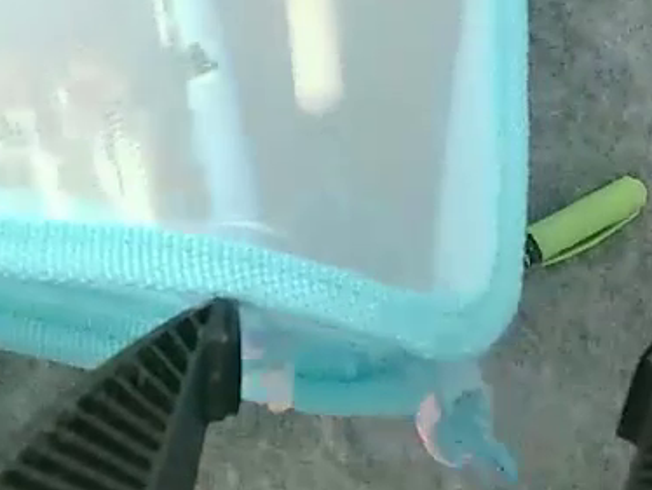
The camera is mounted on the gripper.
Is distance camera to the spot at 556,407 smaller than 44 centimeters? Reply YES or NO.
YES.

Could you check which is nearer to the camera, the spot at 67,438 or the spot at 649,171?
The spot at 67,438.

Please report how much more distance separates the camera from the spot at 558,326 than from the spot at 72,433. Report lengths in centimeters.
17.6 centimeters.

